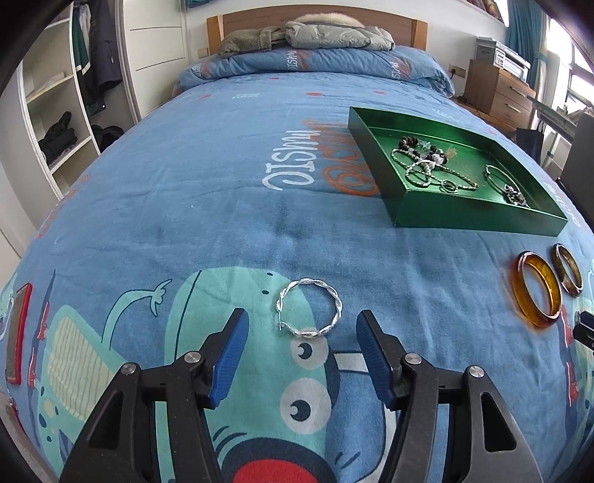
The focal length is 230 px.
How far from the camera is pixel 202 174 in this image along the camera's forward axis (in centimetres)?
22.7

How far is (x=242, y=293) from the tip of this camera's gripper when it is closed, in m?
0.040

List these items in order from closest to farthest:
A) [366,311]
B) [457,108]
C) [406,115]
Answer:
[366,311] < [406,115] < [457,108]

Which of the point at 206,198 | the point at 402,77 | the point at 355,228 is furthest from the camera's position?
the point at 402,77

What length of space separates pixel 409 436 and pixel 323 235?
0.458 feet

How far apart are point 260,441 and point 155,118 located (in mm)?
777

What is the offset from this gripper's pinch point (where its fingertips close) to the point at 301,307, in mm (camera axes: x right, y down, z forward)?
(0, -3, 4)

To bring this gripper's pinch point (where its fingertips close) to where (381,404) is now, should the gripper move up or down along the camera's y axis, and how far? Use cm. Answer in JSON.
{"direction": "down", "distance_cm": 4.7}

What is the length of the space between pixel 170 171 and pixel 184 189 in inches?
2.53

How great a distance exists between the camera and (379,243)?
0.160m

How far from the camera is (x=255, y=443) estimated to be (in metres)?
0.088

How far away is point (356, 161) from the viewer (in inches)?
9.09

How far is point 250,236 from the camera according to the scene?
16.7cm

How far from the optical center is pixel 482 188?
21.1 centimetres

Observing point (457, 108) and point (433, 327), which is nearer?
point (433, 327)

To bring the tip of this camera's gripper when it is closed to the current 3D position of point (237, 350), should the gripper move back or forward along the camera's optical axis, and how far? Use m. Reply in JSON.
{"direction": "back", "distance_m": 0.037}

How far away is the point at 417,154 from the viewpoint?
0.234 meters

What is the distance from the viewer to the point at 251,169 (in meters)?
0.223

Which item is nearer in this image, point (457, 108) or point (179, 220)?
point (179, 220)

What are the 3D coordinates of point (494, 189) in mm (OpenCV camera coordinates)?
(256, -85, 215)

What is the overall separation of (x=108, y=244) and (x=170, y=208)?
81 millimetres

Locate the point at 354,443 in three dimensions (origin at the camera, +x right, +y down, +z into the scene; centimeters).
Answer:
(2.7, 9.9, 8.6)

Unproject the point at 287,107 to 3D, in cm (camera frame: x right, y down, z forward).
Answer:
(-2.9, -28.1, 37.9)

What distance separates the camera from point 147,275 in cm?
14.9

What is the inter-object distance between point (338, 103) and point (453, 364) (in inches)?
19.67

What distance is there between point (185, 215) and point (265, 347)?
0.138 m
